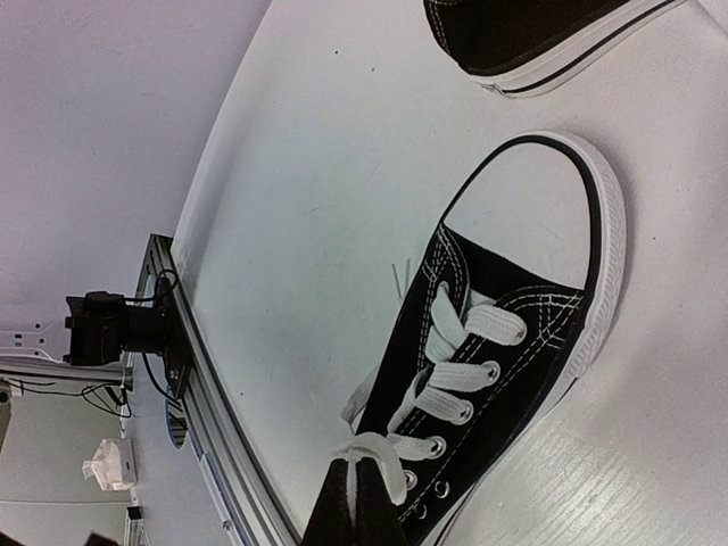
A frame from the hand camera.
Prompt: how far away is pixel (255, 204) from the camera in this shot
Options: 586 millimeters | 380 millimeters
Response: 380 millimeters

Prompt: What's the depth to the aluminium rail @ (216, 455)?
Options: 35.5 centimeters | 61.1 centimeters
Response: 35.5 centimeters

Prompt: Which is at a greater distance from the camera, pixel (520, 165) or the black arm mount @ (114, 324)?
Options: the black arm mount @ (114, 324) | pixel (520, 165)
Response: the black arm mount @ (114, 324)

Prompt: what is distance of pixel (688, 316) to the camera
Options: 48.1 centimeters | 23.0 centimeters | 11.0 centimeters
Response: 11.0 centimeters

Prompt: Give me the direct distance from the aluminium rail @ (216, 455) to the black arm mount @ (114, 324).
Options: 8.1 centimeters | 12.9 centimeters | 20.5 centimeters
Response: 20.5 centimeters

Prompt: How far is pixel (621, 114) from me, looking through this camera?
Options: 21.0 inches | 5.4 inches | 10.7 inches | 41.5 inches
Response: 5.4 inches

